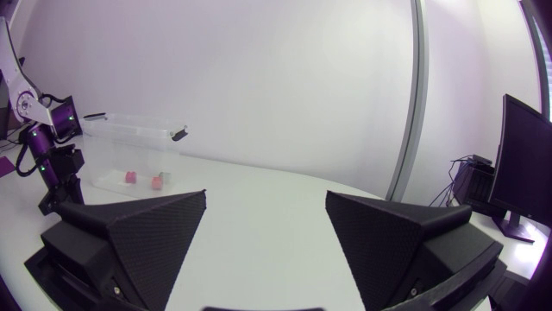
hey which is further back, the spot at pixel column 192, row 173 or the spot at pixel column 346, row 183
The spot at pixel column 346, row 183
Is the spot at pixel column 265, row 267 more distant from the camera than 440 millimetres? Reply YES or NO.
NO
How far away from the viewer does the spot at pixel column 160, row 134 sit?
Approx. 358 millimetres
Depth reading at the spot at pixel column 410, row 14?
Approx. 657 millimetres
